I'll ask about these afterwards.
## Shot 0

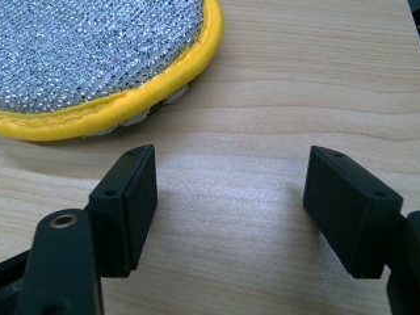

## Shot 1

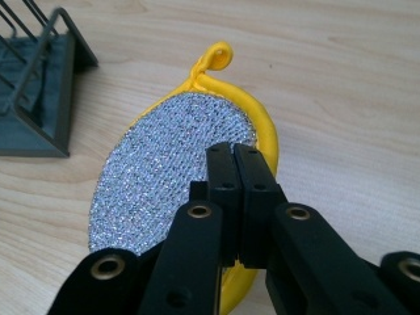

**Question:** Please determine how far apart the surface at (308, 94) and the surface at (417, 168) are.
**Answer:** That's roughly 8.3 centimetres.

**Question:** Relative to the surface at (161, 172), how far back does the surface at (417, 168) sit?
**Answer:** 3.1 centimetres.

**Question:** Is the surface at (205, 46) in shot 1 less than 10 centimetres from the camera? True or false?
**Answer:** false

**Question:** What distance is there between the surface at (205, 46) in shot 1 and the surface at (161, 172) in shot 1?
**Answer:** roughly 14.6 centimetres

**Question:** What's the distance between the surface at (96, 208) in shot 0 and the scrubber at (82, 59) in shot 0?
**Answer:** They're about 6.4 centimetres apart.

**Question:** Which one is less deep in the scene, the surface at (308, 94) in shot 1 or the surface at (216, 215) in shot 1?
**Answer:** I'd say the surface at (216, 215) in shot 1.

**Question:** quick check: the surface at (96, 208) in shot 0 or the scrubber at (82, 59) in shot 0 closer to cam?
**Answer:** Pretty sure it's the surface at (96, 208) in shot 0.

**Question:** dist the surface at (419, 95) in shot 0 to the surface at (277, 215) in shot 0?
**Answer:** Somewhere around 9.5 centimetres.

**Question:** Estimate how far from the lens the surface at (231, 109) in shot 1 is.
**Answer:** It's about 14.1 centimetres away.

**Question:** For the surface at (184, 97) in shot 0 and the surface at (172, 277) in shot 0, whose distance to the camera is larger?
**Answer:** The surface at (184, 97) in shot 0 is deeper.

